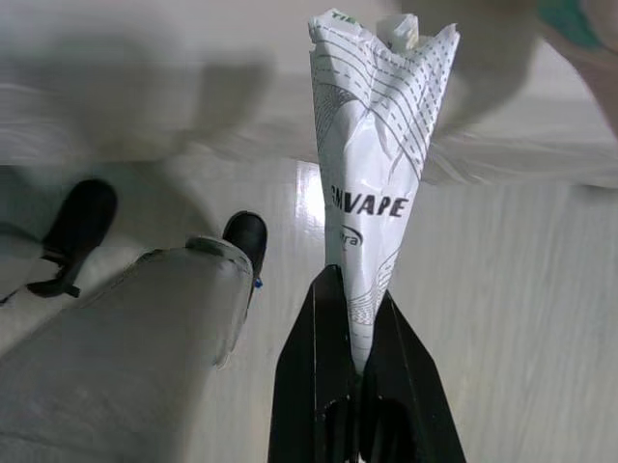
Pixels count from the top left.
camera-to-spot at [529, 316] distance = 77.6 centimeters.
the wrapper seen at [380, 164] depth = 7.1 centimeters.
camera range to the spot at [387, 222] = 7.1 centimeters.
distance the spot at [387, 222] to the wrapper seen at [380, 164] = 1.1 centimeters.
